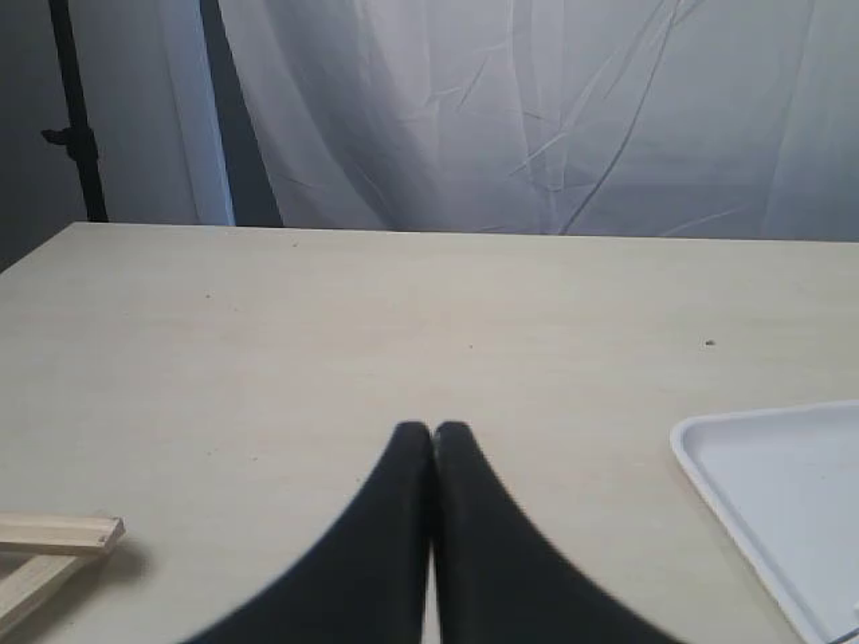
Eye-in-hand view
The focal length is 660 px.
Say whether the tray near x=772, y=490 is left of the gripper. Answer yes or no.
no
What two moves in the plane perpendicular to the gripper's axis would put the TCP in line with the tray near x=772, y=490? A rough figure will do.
right by 0.19 m / down by 0.16 m
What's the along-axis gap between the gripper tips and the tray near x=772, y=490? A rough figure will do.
0.21 m
